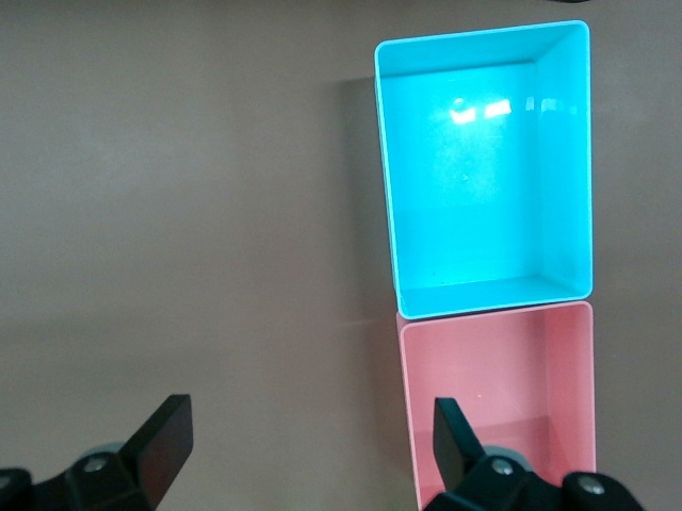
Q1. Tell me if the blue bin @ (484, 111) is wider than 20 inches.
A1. No

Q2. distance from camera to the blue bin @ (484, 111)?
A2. 21.9 inches

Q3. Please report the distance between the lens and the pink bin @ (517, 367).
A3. 24.2 inches

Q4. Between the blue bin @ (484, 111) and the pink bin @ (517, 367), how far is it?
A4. 14.8 inches

